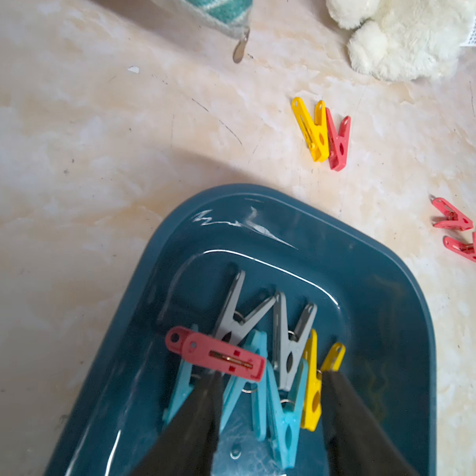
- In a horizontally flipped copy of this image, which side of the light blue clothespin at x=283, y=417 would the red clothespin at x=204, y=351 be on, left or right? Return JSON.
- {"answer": "right"}
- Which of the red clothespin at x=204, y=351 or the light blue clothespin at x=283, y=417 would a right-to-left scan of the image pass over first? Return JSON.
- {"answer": "the light blue clothespin"}
